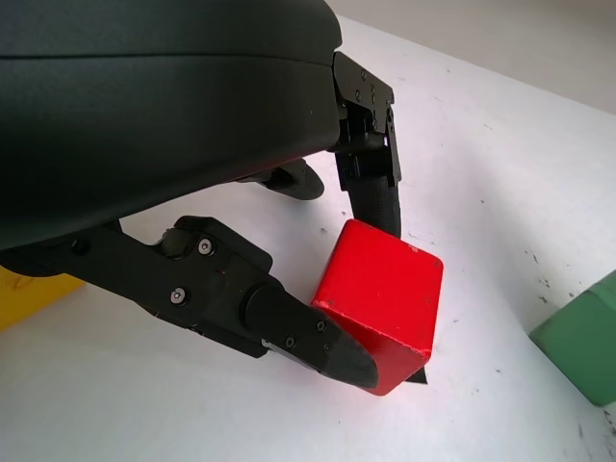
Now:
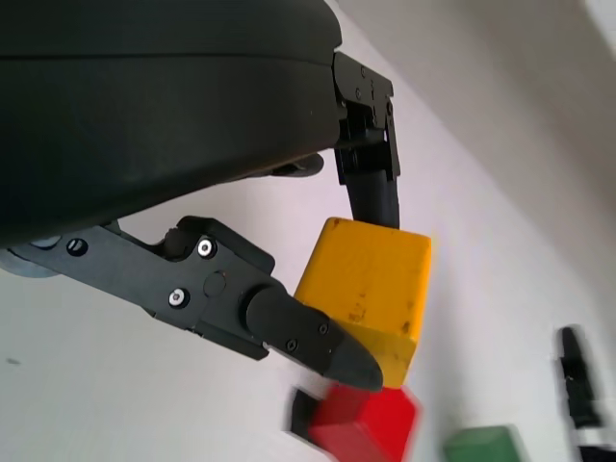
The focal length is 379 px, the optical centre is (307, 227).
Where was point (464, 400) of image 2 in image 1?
[555, 279]
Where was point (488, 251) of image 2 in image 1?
[526, 129]
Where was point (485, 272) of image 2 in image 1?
[530, 148]
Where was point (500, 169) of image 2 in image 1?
[505, 50]
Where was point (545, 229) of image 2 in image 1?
[597, 99]
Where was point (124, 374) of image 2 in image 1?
out of view
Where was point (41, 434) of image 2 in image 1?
out of view
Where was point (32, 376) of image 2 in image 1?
out of view
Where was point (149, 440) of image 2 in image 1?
[17, 370]
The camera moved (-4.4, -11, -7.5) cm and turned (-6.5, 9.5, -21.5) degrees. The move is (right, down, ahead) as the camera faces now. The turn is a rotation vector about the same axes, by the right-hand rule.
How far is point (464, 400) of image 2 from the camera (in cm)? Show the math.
Match in image 1: (555, 279)
Lens distortion: small
Without the rotation = (555, 279) rotated by (6.5, -9.5, 21.5) degrees = (447, 302)
Disparity in y = 302 − 400 = -98 px
Pixels from centre = 302 − 227 = 75 px
Depth = (focal length × move down − pixels from centre × move ahead) ÷ disparity = (379 × (-11) − 75 × (-7.5)) ÷ (-98) = (-4169 − (-562.5)) ÷ (-98) = -3606.5 ÷ (-98) = 36.8 cm
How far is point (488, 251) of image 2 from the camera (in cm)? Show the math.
Match in image 1: (526, 129)
Lens distortion: small
Without the rotation = (526, 129) rotated by (6.5, -9.5, 21.5) degrees = (480, 165)
Disparity in y = 165 − 251 = -86 px
Pixels from centre = 165 − 227 = -62 px
Depth = (focal length × move down − pixels from centre × move ahead) ÷ disparity = (379 × (-11) − (-62) × (-7.5)) ÷ (-86) = (-4169 − 465) ÷ (-86) = -4634 ÷ (-86) = 53.9 cm
